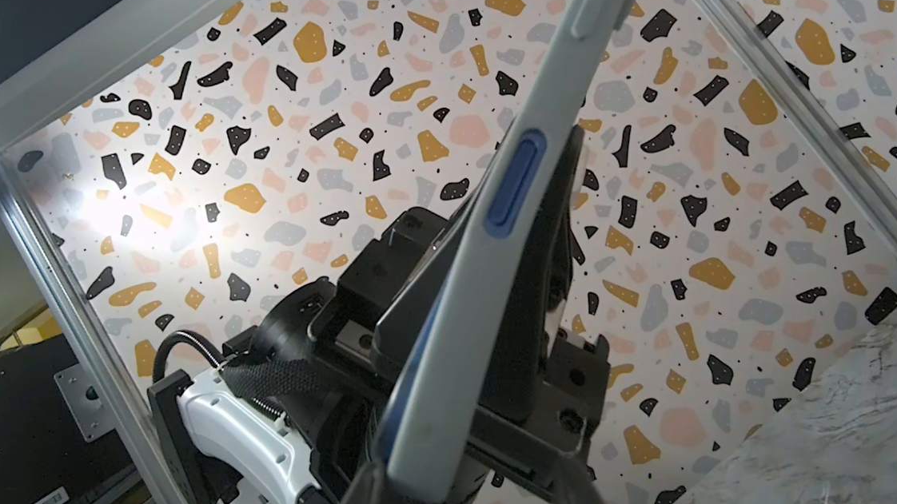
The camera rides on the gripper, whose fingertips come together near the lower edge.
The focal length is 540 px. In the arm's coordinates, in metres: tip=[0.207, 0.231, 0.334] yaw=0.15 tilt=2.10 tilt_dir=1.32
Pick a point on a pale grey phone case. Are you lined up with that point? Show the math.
Pale grey phone case: at (545, 96)
Where the gripper would land, going straight down: below the image
Error right in the image: about 0.048 m
Error up in the image: about -0.003 m
Image right, in the arm's axes = (cos(yaw), sin(yaw)) = (cos(0.15), sin(0.15)) = (0.989, 0.149)
Image up, in the arm's axes = (-sin(yaw), cos(yaw)) = (-0.149, 0.989)
Move = error right * image right + error up * image up = 0.048 * (0.989, 0.149) + (-0.003) * (-0.149, 0.989) = (0.048, 0.004) m
Goal = tip + move = (0.207, 0.231) + (0.048, 0.004) = (0.255, 0.235) m
Length of the move = sqrt(0.048^2 + 0.004^2) = 0.048 m
Lined up (within 0.02 m)? 0.048 >= 0.02, so no
